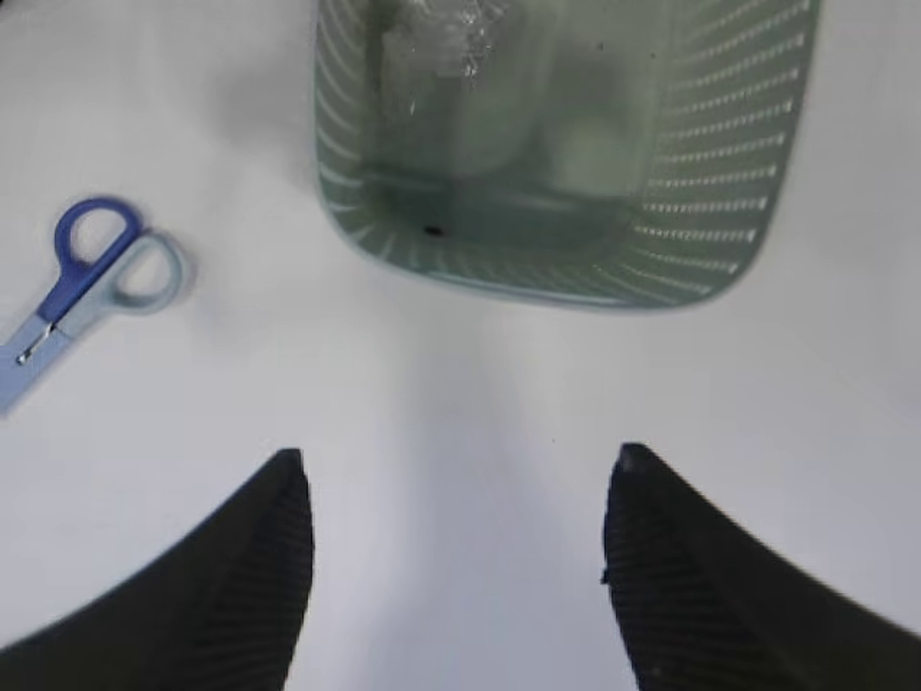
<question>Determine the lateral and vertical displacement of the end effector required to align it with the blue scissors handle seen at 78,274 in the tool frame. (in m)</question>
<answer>left: 0.147, down: 0.028</answer>
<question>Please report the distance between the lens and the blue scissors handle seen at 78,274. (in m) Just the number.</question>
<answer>0.282</answer>
